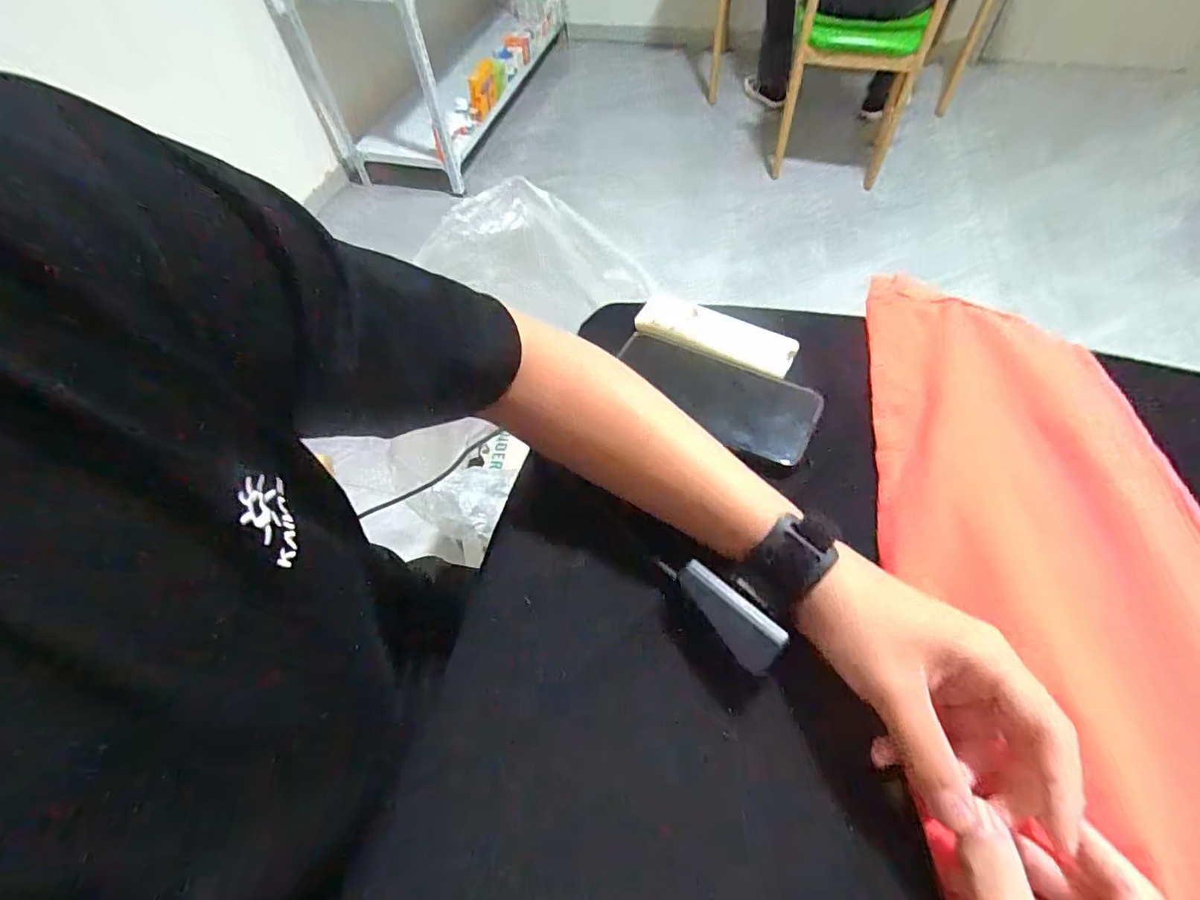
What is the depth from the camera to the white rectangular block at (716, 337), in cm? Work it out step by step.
Edge pixels: (641, 309), (793, 361)
Actual span across the line of sight ≈ 13.7 cm
Span in the image = √((793 − 641)² + (361 − 309)²) = 161 px
Focal length ≈ 530 px
Depth = focal length × actual span / span in the image = 530 × 13.7 / 161 = 45.1 cm
